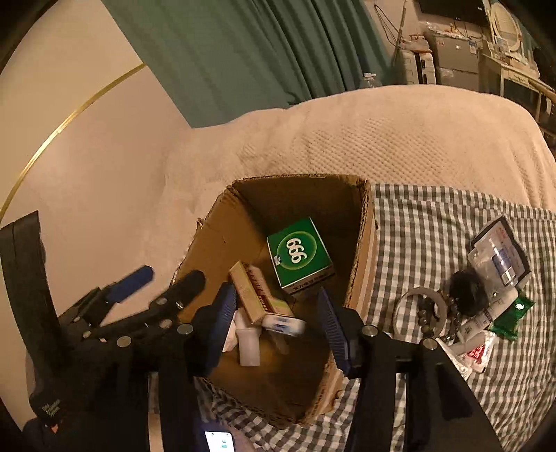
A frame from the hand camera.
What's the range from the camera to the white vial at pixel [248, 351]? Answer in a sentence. The estimated depth of the white vial at pixel [248, 351] from the camera is 28.6 cm.
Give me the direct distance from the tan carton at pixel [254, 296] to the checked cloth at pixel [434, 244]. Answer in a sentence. The tan carton at pixel [254, 296] and the checked cloth at pixel [434, 244] sit about 30.0 cm from each other.
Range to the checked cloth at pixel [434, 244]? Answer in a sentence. In this image, the depth of the checked cloth at pixel [434, 244] is roughly 28.0 cm.
